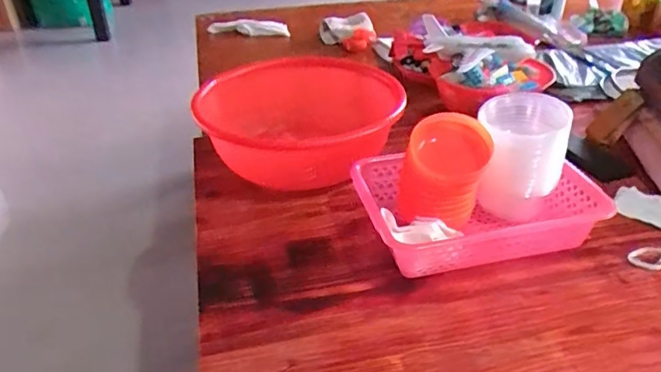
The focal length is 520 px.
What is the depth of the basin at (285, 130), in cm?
92.6
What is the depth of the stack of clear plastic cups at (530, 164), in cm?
73.0
